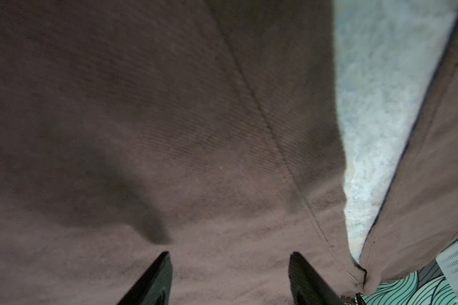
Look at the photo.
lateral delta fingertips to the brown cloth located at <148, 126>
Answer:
That's 23 mm to the left.
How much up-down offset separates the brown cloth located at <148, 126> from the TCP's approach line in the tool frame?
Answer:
Moving 68 mm up aligns it.
